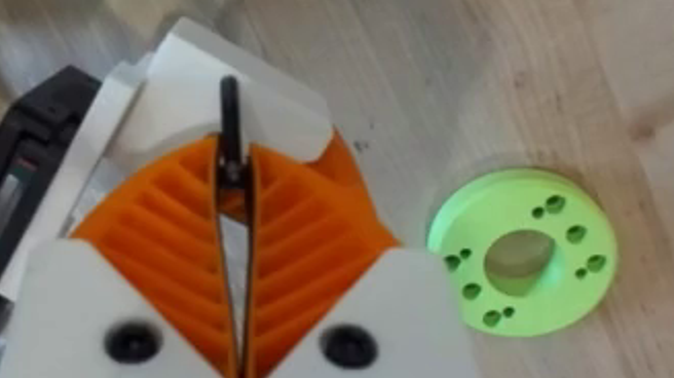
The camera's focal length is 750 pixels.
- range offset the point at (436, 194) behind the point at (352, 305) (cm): 26
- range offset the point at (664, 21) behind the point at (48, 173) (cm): 17
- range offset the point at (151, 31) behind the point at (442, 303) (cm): 23
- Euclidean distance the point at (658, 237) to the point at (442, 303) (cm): 30
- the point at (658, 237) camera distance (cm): 40
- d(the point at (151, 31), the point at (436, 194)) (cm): 17
